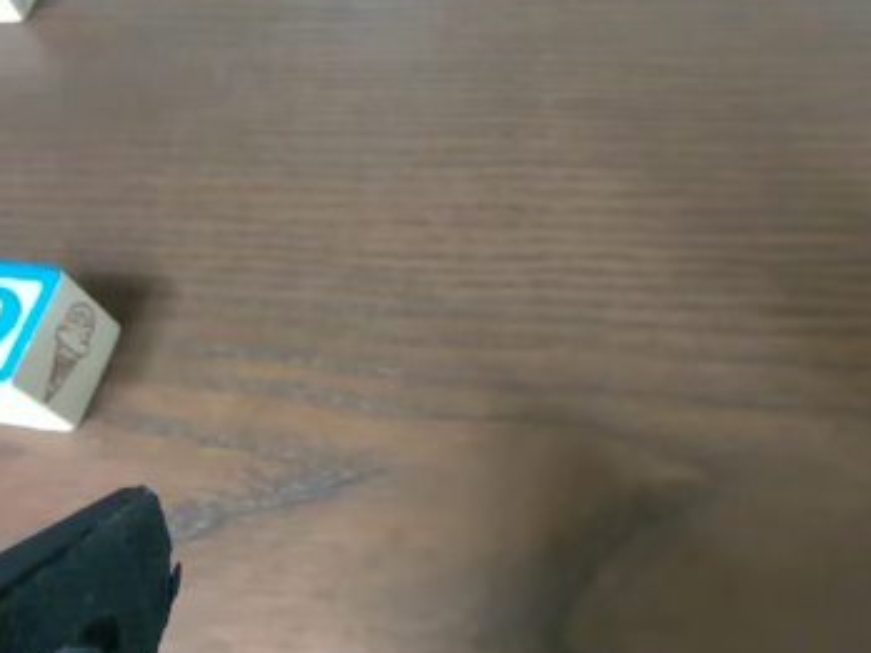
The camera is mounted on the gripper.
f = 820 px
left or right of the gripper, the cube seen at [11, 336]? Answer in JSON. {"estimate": "left"}
